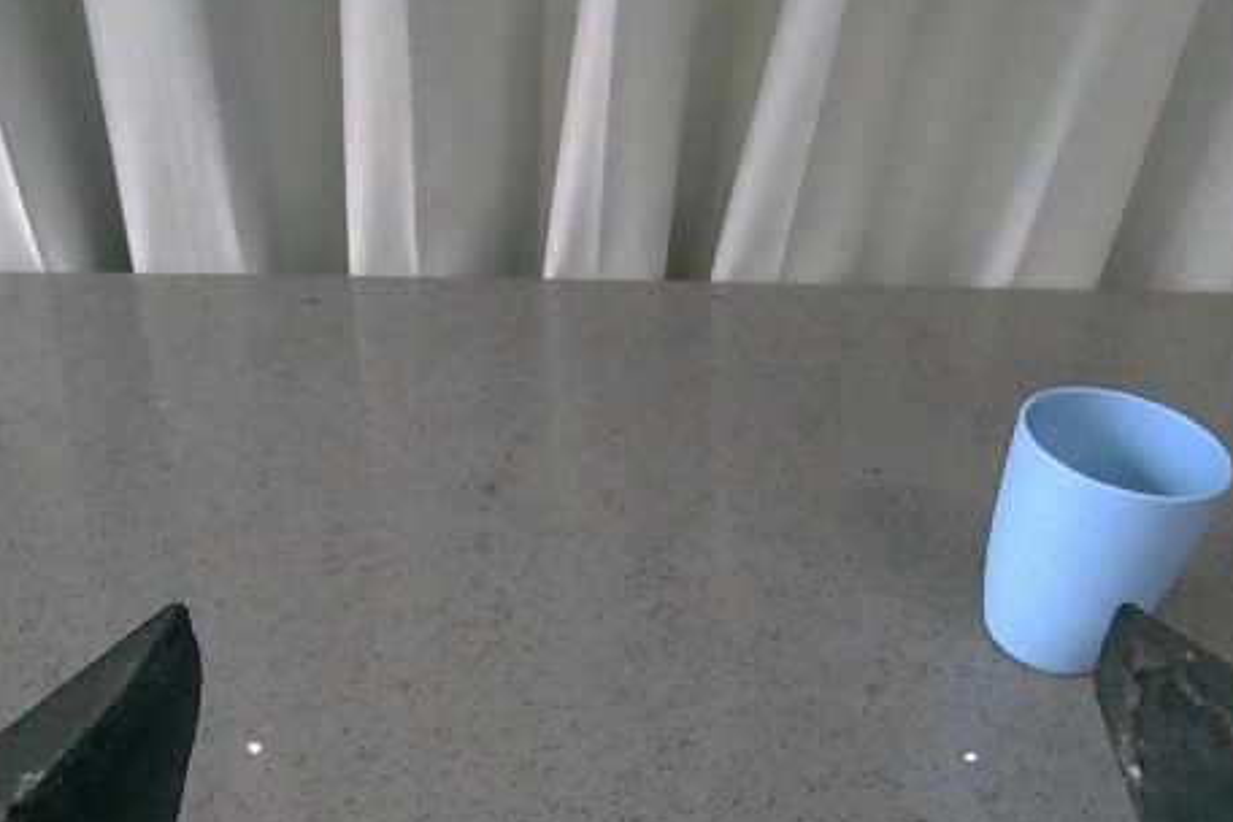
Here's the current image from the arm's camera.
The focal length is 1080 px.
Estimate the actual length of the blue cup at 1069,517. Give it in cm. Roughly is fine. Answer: About 11 centimeters
